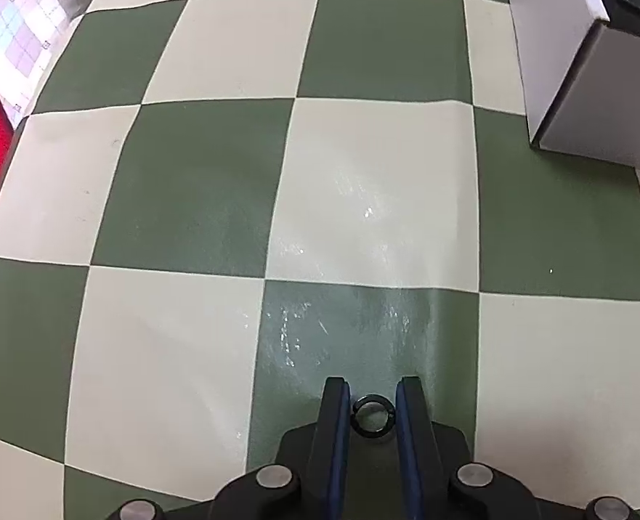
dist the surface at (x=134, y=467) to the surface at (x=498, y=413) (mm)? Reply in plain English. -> I'd say 131mm.
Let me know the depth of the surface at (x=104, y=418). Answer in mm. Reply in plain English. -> Close to 147mm.
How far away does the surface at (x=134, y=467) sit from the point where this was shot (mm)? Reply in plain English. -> I'd say 140mm.
